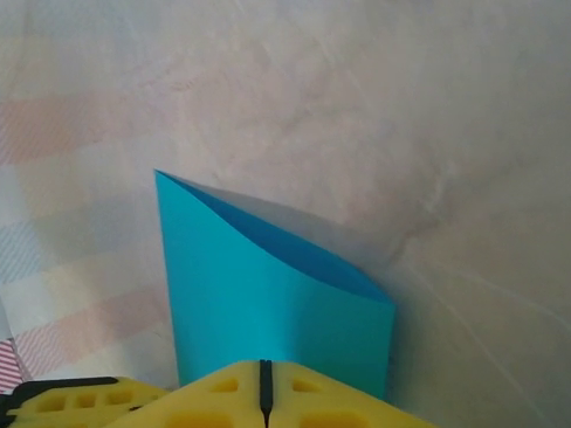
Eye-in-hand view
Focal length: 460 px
distant one of the sheet at (254,295), the spot at (481,346) - The sheet at (254,295)
the spot at (302,94) vs the spot at (497,193) nearer - The spot at (497,193)
depth at the spot at (280,261) - 102 millimeters
the spot at (231,310) depth from viewpoint - 128 millimeters
range to the spot at (129,6) - 128 millimeters
depth at the spot at (136,322) - 198 millimeters
